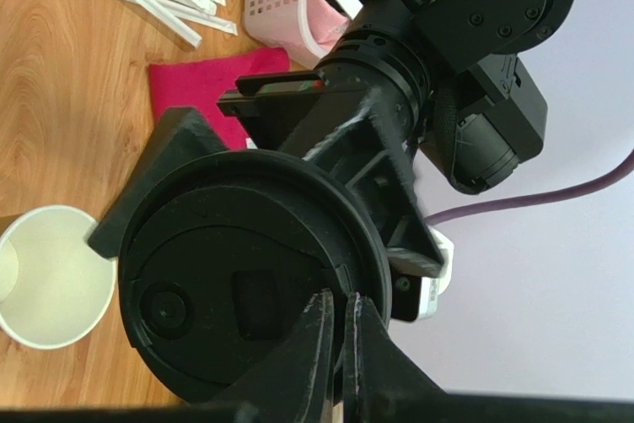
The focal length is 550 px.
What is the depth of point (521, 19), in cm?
23.5
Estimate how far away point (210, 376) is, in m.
0.161
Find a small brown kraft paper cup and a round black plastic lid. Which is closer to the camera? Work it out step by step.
Small brown kraft paper cup: at (31, 274), depth: about 38.9 cm
Round black plastic lid: at (234, 281), depth: about 15.5 cm
Depths: 15.5 < 38.9
Answer: round black plastic lid
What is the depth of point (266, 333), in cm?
15.6
